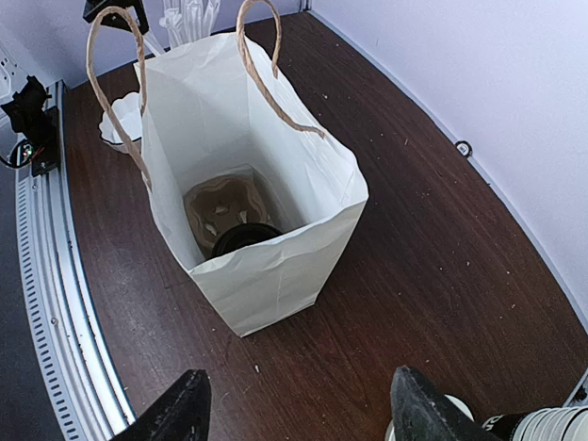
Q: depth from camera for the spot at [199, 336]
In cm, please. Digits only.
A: 39.2
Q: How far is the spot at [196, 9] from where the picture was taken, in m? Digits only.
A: 0.391
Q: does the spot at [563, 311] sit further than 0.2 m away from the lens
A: yep
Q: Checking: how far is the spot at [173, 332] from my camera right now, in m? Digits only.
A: 0.392
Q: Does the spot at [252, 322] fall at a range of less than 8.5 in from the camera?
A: nope
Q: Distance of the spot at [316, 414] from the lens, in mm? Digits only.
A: 355
